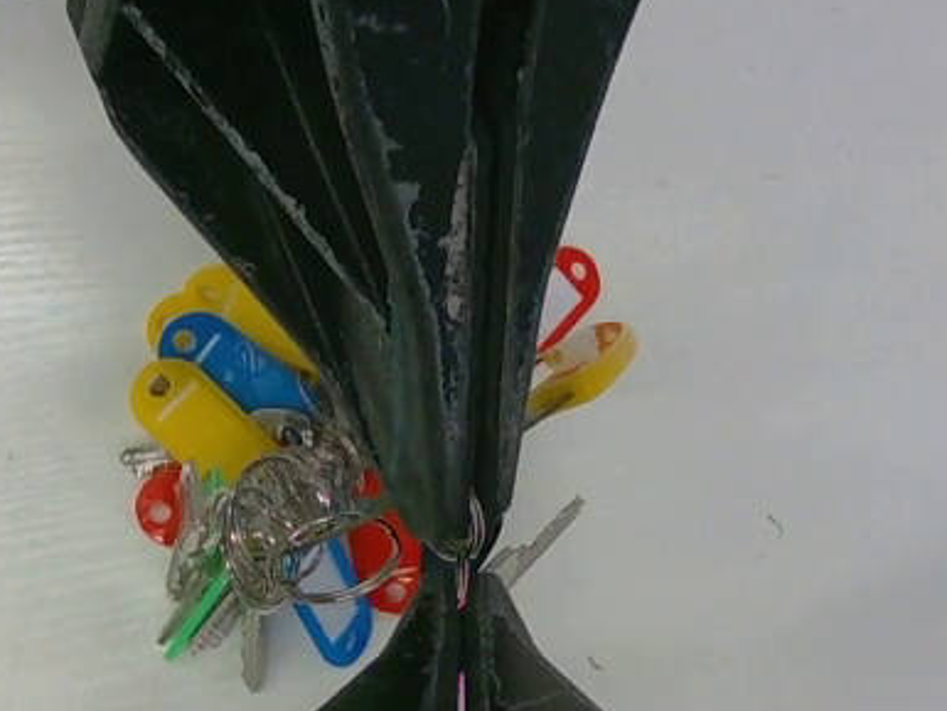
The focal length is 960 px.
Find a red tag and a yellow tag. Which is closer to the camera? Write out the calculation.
Red tag: pixel (584, 276), depth: about 30.3 cm
Yellow tag: pixel (190, 417), depth: about 25.2 cm
Compare the depths: 25.2 < 30.3
Closer to the camera: yellow tag
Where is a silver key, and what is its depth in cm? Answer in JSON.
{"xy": [517, 559], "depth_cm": 30.2}
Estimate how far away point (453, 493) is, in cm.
13.1
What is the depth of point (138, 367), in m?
0.264
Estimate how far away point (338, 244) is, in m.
0.119
